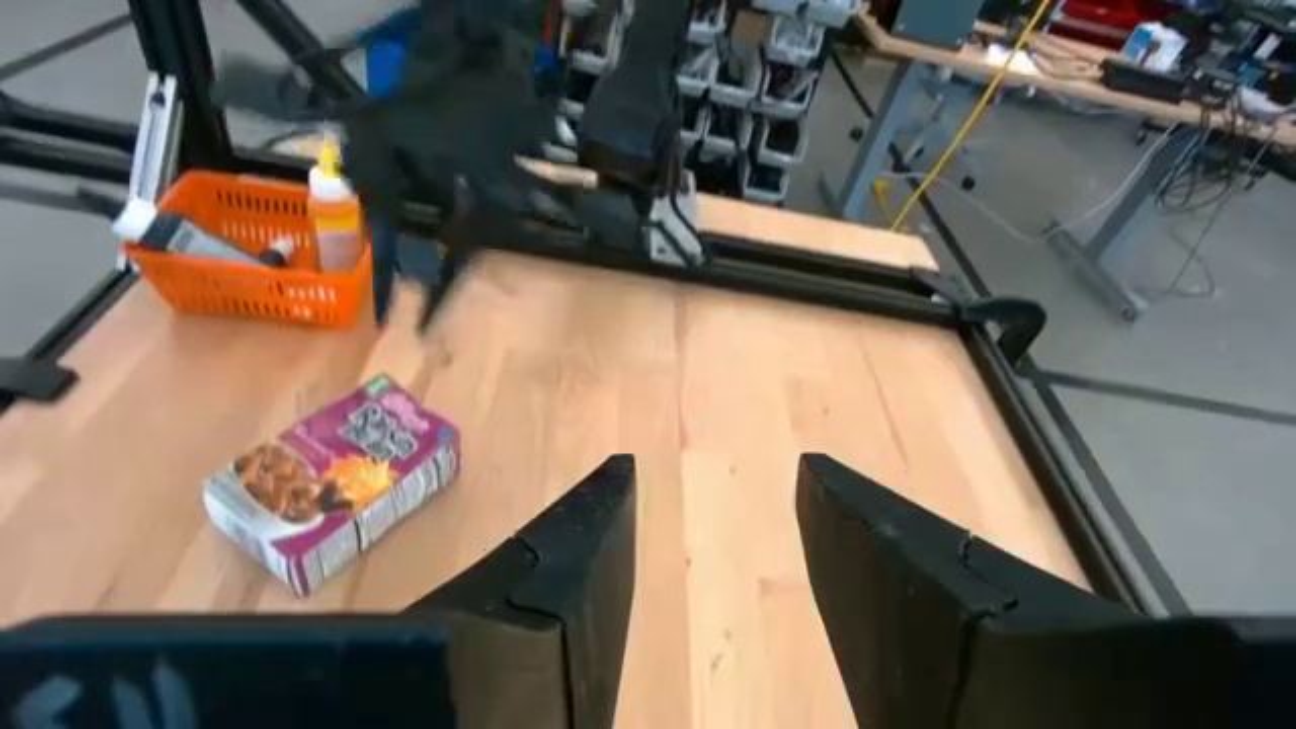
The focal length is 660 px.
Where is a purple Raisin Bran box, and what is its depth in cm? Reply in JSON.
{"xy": [312, 495], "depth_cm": 34.5}
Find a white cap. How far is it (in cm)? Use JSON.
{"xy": [136, 215], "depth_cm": 43.7}
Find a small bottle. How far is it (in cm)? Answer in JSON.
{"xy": [335, 203], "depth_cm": 47.8}
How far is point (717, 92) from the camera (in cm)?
204.7
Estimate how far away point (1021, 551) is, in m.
0.475
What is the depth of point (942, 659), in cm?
6.3
